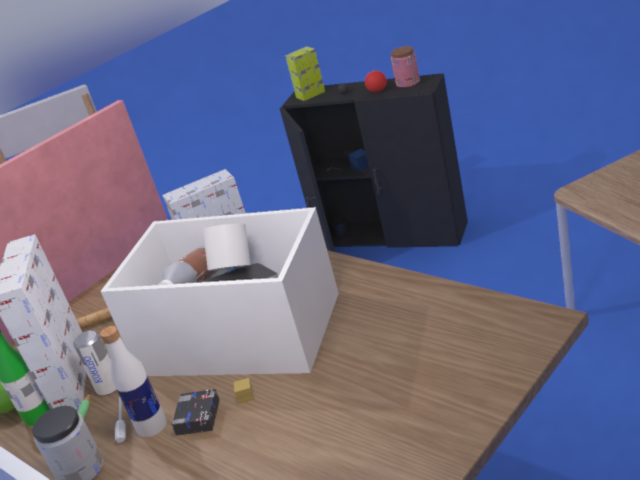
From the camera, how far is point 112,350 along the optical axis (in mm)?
1437

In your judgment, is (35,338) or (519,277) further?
(519,277)

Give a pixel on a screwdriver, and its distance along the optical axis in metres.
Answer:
(120, 426), 1.538 metres

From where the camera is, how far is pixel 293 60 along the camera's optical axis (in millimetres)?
2962

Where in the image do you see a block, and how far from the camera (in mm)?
(243,390), 1529 mm

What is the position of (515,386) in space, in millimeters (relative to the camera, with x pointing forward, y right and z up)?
(1412, 341, -255)

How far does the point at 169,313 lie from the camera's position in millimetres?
1573

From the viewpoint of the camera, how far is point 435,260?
3081 mm

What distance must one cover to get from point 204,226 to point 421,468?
0.729 meters

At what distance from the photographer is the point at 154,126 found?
16.713 ft

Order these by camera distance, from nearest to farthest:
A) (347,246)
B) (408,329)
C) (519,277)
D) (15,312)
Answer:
(15,312), (408,329), (519,277), (347,246)

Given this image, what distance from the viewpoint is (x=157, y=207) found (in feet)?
7.697

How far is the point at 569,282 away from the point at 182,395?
1.445 meters

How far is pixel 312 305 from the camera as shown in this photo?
1.613 m

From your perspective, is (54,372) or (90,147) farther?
(90,147)

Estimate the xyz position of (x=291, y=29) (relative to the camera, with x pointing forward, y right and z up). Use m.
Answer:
(6.251, -0.220, 1.624)

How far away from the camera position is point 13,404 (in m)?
1.670

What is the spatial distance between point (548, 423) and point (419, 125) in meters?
1.151

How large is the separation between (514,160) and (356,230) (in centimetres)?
81.2
